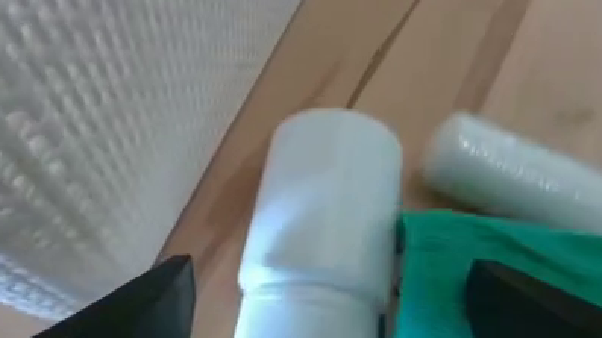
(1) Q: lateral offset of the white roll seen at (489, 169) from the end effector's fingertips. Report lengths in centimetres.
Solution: Right 5.4 centimetres
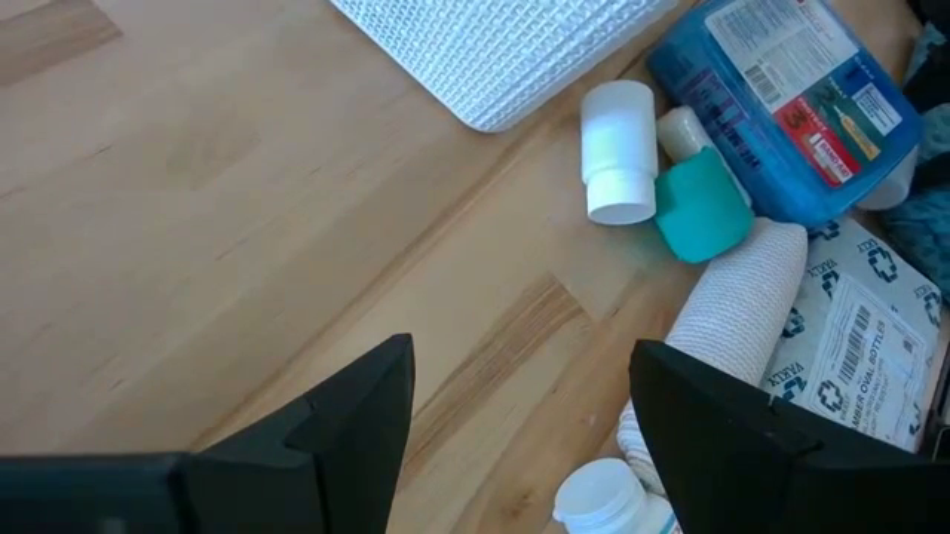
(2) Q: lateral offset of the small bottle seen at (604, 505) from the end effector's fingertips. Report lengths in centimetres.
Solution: Right 4.7 centimetres
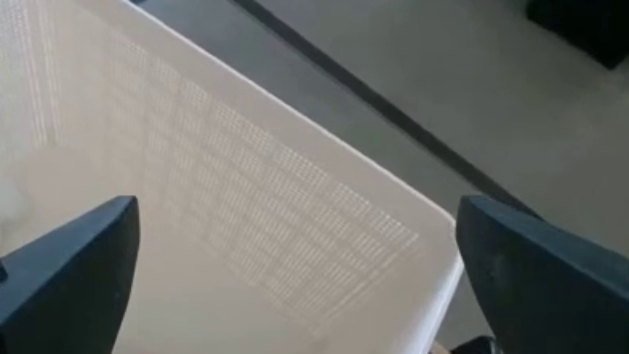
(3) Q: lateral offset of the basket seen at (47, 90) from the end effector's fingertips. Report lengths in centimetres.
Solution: Left 20.1 centimetres
